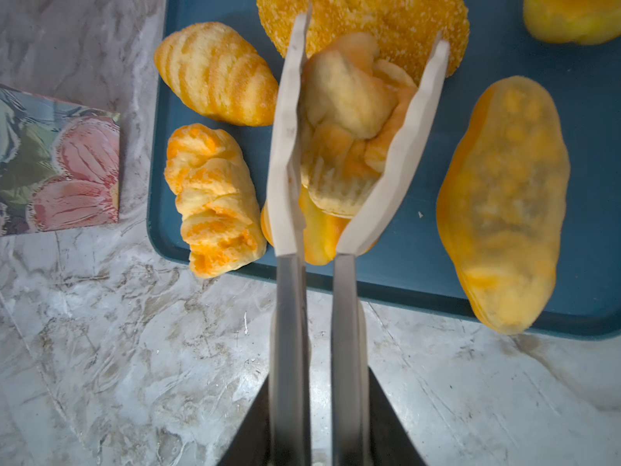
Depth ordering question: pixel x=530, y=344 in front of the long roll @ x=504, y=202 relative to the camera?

No

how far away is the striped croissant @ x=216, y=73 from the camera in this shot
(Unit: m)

Roughly 0.197 m.

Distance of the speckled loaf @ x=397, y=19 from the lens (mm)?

Depth: 150 mm.

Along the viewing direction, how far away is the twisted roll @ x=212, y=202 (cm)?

Estimated at 19.9 cm.

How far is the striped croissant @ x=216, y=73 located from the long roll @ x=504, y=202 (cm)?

Roughly 20.7 cm in a straight line.

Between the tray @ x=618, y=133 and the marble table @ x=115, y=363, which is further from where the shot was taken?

I think the marble table.

